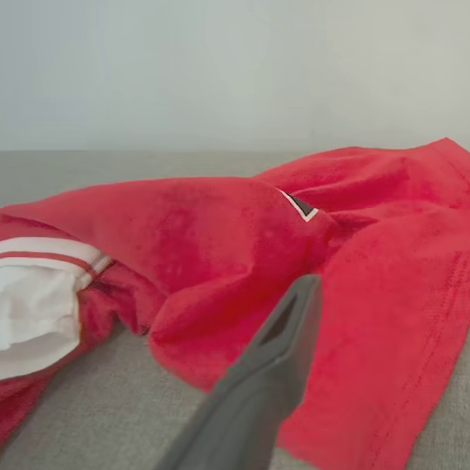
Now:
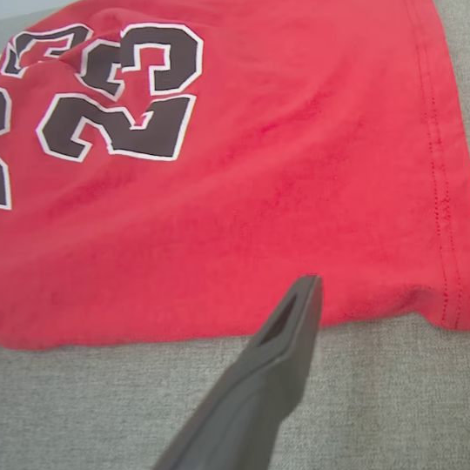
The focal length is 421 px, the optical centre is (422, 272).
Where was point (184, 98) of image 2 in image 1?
hidden
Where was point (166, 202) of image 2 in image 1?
out of view
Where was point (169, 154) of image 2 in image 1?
hidden
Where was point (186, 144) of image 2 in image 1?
hidden
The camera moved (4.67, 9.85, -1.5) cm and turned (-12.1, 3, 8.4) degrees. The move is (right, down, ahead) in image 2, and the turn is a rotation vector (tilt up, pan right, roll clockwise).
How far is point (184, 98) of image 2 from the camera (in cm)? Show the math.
Same point in image 1: hidden, so can't triangulate
Depth ≈ 22.5 cm
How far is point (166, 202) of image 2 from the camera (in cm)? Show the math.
Same point in image 1: out of view, so can't triangulate
Depth ≈ 19.3 cm
